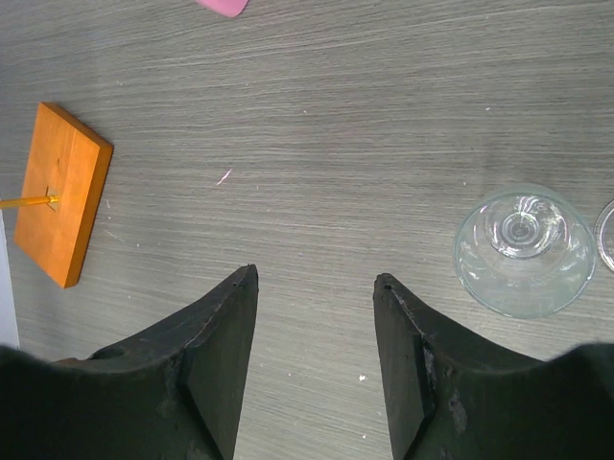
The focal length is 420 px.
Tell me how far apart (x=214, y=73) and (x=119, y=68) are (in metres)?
0.14

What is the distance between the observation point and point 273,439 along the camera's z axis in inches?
17.93

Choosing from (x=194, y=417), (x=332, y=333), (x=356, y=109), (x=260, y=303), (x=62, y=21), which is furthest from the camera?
(x=62, y=21)

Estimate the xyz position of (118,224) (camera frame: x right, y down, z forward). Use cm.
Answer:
(-23.1, -0.6, 51.7)

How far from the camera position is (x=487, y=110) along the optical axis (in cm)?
30.4

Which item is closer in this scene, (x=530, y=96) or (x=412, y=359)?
(x=412, y=359)

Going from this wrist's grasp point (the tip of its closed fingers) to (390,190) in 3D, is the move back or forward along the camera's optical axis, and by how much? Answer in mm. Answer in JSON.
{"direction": "forward", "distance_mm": 200}

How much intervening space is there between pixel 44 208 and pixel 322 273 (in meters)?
0.40

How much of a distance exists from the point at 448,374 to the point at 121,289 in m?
0.54

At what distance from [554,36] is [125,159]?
1.455 feet

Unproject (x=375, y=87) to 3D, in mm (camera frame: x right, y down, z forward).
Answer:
(57, -118, 341)

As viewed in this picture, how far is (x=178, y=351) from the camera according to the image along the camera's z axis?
0.08 meters

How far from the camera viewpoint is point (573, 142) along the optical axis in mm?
282

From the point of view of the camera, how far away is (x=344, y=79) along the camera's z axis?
352 millimetres

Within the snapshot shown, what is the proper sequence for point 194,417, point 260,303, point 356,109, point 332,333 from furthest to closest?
point 260,303 > point 332,333 > point 356,109 > point 194,417

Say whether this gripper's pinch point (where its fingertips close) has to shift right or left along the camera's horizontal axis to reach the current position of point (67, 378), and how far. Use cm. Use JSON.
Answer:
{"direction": "left", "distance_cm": 2.7}

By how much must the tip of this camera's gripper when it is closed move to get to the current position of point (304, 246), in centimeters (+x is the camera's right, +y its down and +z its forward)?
(-0.4, -0.1, 24.8)

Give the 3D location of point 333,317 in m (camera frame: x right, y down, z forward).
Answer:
(0.025, 0.084, 0.395)

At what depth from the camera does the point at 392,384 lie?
10.5 cm

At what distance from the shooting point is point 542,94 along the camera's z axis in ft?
0.94

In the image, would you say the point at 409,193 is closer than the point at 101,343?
Yes

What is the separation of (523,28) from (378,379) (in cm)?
31.1

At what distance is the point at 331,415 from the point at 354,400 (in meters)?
0.03

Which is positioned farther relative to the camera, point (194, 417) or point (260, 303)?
point (260, 303)

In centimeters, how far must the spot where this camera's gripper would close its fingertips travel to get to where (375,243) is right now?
22.1

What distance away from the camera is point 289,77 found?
377mm

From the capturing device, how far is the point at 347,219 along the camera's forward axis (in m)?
0.37
